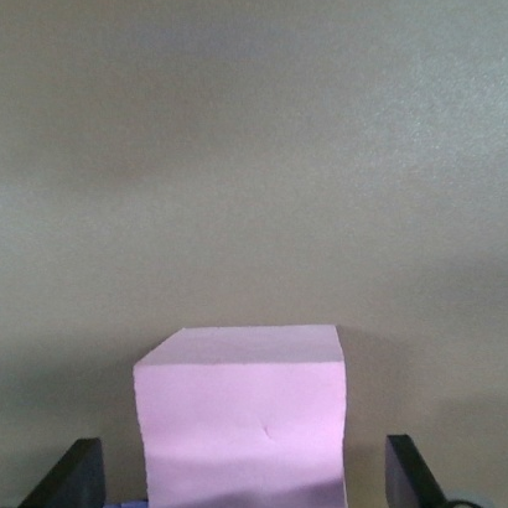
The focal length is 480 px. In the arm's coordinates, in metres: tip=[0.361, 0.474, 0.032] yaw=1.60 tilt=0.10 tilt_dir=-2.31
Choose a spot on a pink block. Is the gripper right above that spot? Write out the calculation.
Pink block: at (243, 405)
Going straight down, the gripper lands at: (246, 442)
Offset right in the image ≈ 0.003 m
Offset up in the image ≈ 0.022 m
Image right, in the arm's axes = (cos(yaw), sin(yaw)) = (cos(1.60), sin(1.60)) = (-0.029, 1.000)
Image up, in the arm's axes = (-sin(yaw), cos(yaw)) = (-1.000, -0.029)
Move = offset right * image right + offset up * image up = 0.003 * (-0.029, 1.000) + 0.022 * (-1.000, -0.029) = (-0.022, 0.002) m
New position = tip + move = (0.361, 0.474) + (-0.022, 0.002) = (0.339, 0.476) m
Length of the move = sqrt((-0.022)^2 + 0.002^2) = 0.022 m
Lined up (within 0.02 m)? 0.022 >= 0.02, so no
